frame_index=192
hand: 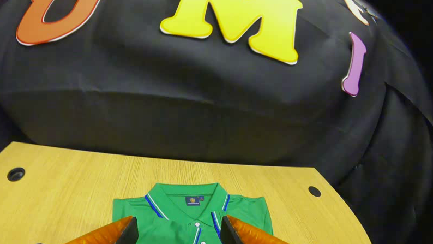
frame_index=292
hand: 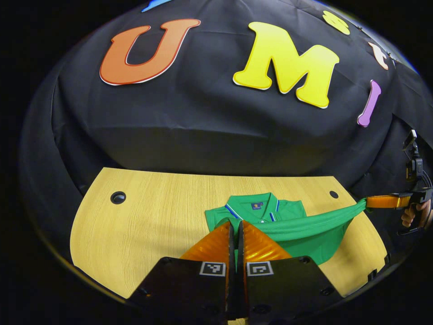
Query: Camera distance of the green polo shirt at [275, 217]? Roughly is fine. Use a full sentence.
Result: Relative to the camera, the green polo shirt at [275, 217] sits at a depth of 0.36 meters.
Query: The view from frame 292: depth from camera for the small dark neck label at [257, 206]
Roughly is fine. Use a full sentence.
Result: The depth of the small dark neck label at [257, 206] is 0.39 meters.
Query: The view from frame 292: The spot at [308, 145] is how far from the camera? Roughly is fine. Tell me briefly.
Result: The camera depth at the spot at [308, 145] is 0.45 meters.
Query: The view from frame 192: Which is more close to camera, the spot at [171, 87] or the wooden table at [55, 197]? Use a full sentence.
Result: Between the spot at [171, 87] and the wooden table at [55, 197], the lens is nearest to the wooden table at [55, 197].
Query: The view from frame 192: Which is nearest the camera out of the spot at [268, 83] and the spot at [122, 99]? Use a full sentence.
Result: Looking at the spot at [268, 83] and the spot at [122, 99], what sits nearer the lens is the spot at [122, 99].
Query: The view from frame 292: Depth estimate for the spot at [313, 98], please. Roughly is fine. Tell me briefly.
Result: The camera depth at the spot at [313, 98] is 0.34 meters.
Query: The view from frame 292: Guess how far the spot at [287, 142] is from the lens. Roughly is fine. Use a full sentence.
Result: The camera is separated from the spot at [287, 142] by 0.44 meters.
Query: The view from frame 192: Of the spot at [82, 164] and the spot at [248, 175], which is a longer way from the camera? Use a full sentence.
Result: Of the two, the spot at [82, 164] and the spot at [248, 175], the farther is the spot at [248, 175].
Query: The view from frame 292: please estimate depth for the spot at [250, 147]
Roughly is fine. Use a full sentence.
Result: From where the picture was taken, the spot at [250, 147] is about 0.45 meters away.
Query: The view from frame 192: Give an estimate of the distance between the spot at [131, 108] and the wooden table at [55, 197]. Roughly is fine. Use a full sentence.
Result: The distance from the spot at [131, 108] to the wooden table at [55, 197] is 0.26 meters.
